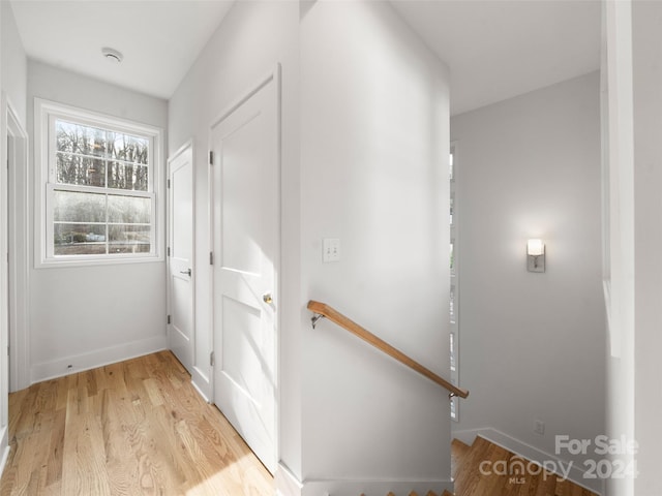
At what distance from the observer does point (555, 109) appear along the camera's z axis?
8.93ft

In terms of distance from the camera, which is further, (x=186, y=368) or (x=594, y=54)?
(x=186, y=368)

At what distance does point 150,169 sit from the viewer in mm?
3328

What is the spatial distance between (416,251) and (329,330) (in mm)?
866

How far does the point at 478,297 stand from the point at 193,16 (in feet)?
11.4

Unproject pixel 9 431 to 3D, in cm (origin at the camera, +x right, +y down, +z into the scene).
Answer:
(-205, 117, 195)

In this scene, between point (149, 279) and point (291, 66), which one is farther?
point (149, 279)

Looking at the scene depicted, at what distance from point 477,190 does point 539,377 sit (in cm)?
188

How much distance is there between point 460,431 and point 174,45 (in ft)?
15.0

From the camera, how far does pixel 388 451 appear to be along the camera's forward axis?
1781mm

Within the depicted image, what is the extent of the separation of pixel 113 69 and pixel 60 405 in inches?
111

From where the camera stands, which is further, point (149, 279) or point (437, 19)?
point (149, 279)

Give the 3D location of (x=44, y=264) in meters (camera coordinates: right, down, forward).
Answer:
(-2.50, 0.14, 2.68)

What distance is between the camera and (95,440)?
1874 mm

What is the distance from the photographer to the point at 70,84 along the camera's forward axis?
281cm

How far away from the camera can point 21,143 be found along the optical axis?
8.04 ft

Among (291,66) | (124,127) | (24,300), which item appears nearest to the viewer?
(291,66)

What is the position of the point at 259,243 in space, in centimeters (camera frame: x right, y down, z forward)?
(-41, -3, 172)

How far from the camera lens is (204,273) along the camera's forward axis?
7.91 ft

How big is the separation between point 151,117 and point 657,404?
158 inches

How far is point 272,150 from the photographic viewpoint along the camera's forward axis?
61.8 inches

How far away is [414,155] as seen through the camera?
200cm

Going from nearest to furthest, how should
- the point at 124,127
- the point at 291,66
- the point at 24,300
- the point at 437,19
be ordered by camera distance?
the point at 291,66 → the point at 437,19 → the point at 24,300 → the point at 124,127
